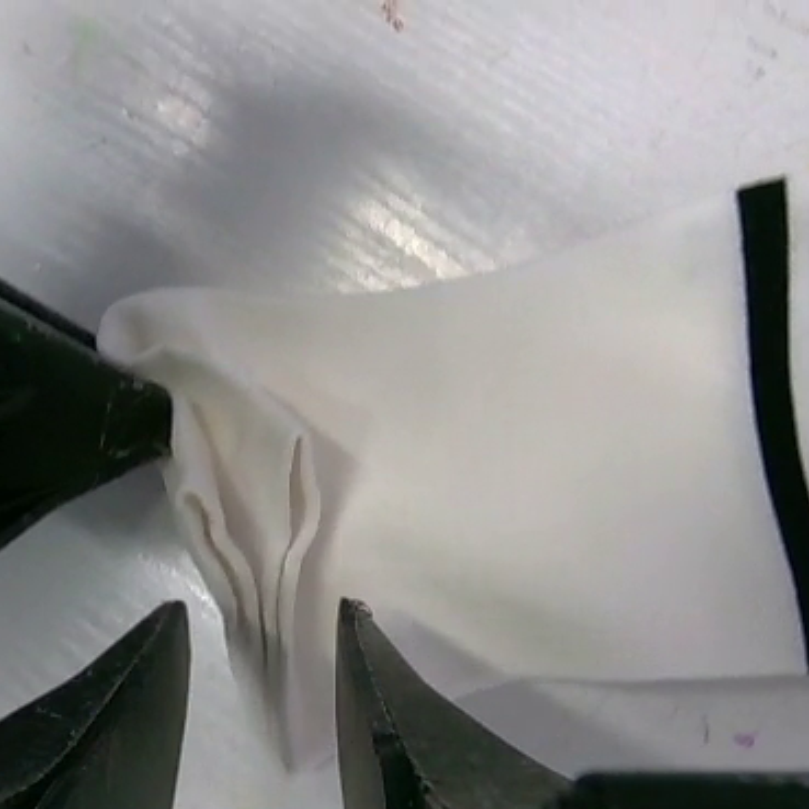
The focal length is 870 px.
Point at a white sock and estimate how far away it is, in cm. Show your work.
Position in the image: (566, 459)
Endpoints: (535, 262), (604, 675)
Span in pixels = sqrt((604 - 535)^2 + (675 - 262)^2) = 419 px
Real span: about 7.6 cm
Distance from the camera = focal length * real span / span in pixels = 870 * 7.6 / 419 = 15.8 cm
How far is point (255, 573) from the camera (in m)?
0.168
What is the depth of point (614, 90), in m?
0.148
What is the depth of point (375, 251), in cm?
16.3
